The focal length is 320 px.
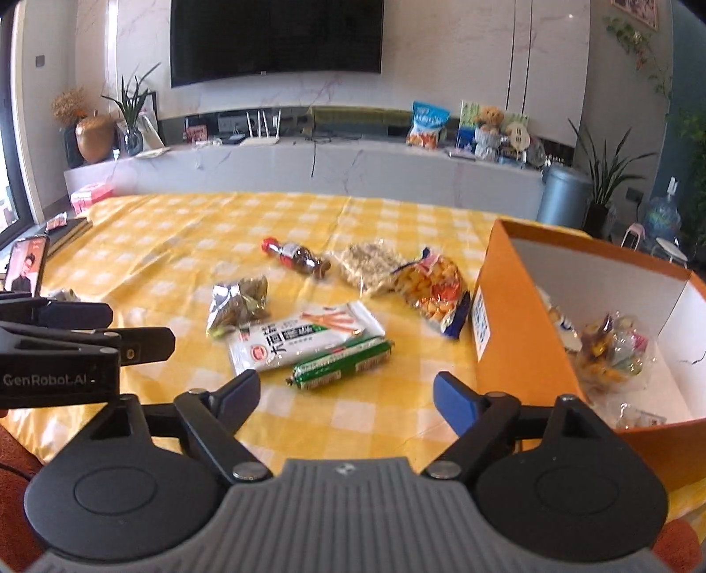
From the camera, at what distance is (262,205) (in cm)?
55.6

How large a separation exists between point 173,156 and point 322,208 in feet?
4.887

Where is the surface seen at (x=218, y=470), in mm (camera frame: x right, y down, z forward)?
(-26, 35, 57)

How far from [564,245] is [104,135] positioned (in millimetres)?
2449

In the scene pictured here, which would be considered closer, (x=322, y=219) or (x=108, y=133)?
(x=322, y=219)

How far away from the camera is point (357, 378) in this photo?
263mm

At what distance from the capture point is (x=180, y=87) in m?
1.511

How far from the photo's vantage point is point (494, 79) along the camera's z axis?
132.2 cm

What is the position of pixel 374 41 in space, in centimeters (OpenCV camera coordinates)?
(12.5, -121.7, 123.3)

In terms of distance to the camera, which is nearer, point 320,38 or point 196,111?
point 320,38

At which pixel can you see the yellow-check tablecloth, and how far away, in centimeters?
(167, 246), 42.6 centimeters

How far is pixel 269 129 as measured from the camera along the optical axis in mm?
1601

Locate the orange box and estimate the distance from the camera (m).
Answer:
(521, 334), 0.189 m

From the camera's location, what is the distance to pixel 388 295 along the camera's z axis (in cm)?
35.4

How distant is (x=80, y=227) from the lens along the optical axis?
0.475 metres

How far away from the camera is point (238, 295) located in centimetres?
30.3

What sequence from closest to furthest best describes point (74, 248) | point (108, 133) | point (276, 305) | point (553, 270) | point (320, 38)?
point (553, 270) < point (276, 305) < point (74, 248) < point (320, 38) < point (108, 133)

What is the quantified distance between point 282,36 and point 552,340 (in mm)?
1771

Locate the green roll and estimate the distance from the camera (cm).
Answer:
(344, 363), 25.5 cm

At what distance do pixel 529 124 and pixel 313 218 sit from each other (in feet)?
5.267
